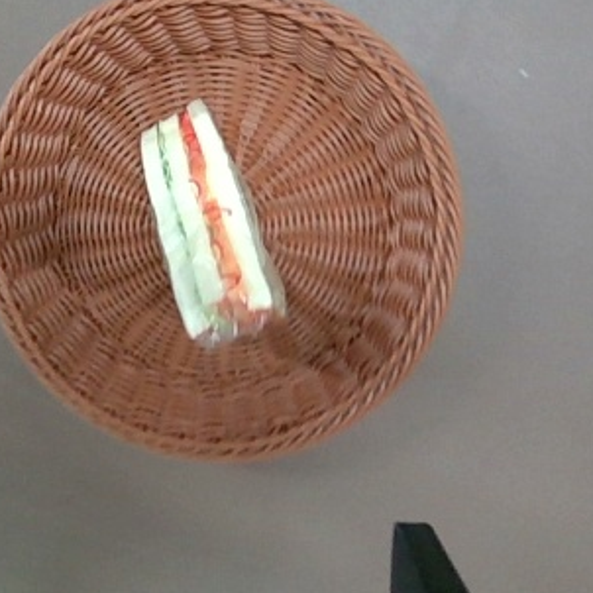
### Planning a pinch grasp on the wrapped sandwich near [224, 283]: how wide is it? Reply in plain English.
The wrapped sandwich near [224, 283]: about 5.4 cm.

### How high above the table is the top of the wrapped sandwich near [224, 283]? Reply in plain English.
Its top is 12.8 cm up.

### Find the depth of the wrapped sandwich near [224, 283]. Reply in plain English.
Around 39.6 cm.

